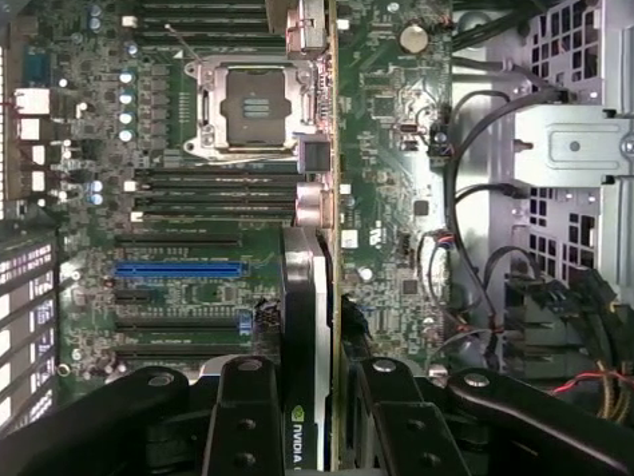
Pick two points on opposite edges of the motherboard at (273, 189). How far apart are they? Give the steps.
Physical size ≈ 29.7 cm
Endpoints: (22, 189), (440, 189)
Size in the image = 440 - 22 = 418 px
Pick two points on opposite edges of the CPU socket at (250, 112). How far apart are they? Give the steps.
Physical size ≈ 7.4 cm
Endpoints: (250, 55), (250, 158)
Size in the image = 158 - 55 = 103 px
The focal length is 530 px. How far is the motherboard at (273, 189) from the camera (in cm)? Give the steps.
Distance from the camera = focal length × physical size / size in the image = 530 × 29.7 / 418 = 37.7 cm
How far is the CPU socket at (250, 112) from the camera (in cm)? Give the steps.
Distance from the camera = focal length × physical size / size in the image = 530 × 7.4 / 103 = 38.1 cm
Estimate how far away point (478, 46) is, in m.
0.403
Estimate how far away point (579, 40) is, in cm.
33.3
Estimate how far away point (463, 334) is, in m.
0.374
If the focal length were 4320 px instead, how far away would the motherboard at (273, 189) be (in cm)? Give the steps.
Distance from the camera = focal length × physical size / size in the image = 4320 × 29.7 / 418 = 306.9 cm
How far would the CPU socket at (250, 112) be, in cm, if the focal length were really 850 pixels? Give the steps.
Distance from the camera = focal length × physical size / size in the image = 850 × 7.4 / 103 = 61.1 cm
